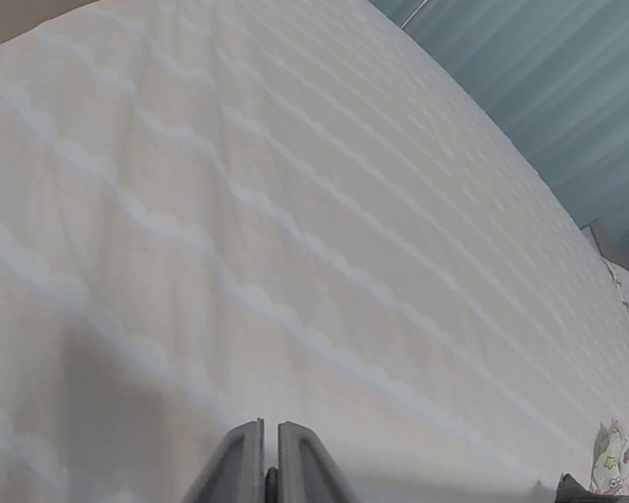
The depth of the surface at <191, 32> is 33.3 cm.
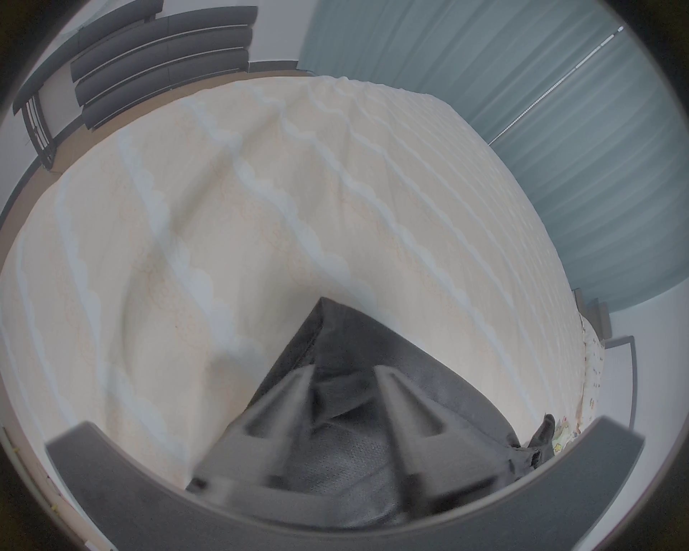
The depth of the surface at <399, 239> is 15.8 cm.
